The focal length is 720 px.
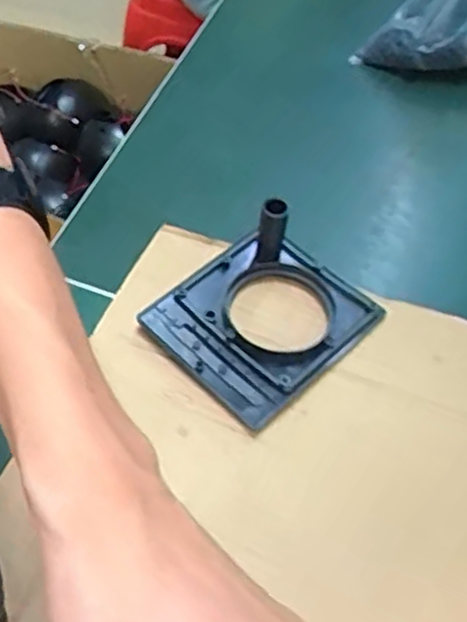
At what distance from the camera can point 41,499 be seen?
22.2cm

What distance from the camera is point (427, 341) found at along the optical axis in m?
0.538

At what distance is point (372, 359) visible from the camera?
0.533m

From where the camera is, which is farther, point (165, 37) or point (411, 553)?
point (165, 37)

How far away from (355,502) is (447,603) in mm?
72

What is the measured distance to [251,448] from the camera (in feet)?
1.600

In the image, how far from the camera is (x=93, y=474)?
226mm

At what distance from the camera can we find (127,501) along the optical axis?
224mm

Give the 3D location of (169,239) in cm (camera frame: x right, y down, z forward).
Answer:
(-5.3, -6.0, 59.3)

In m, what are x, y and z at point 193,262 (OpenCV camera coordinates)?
(-0.034, -0.040, 0.592)

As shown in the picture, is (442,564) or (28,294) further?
(442,564)

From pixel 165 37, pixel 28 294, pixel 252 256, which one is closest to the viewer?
pixel 28 294

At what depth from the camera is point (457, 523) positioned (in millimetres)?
469

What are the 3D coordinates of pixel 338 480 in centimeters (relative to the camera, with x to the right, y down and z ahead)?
(6.4, 10.7, 48.6)

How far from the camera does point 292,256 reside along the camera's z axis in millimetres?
576

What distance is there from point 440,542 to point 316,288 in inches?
7.44

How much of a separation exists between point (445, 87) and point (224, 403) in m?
0.423

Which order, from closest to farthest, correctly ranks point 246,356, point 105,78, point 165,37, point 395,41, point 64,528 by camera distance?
point 64,528, point 246,356, point 395,41, point 105,78, point 165,37

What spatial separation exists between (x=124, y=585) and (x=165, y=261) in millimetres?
405

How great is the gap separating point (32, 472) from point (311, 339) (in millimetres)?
320

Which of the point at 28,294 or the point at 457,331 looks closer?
the point at 28,294

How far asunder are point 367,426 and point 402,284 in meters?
0.132

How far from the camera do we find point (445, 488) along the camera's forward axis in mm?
483
